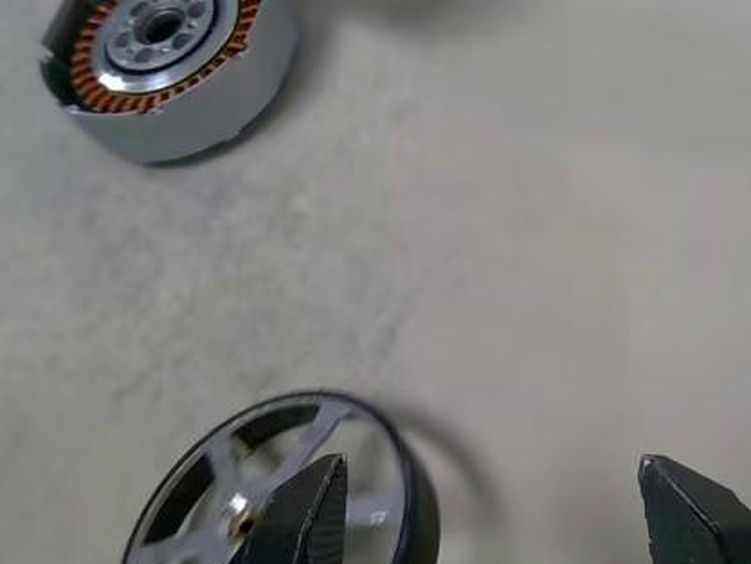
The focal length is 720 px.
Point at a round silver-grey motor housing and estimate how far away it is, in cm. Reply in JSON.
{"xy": [170, 49], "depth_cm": 22.5}
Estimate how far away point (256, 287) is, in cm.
20.7
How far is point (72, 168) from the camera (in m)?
0.237
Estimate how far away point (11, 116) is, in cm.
25.4
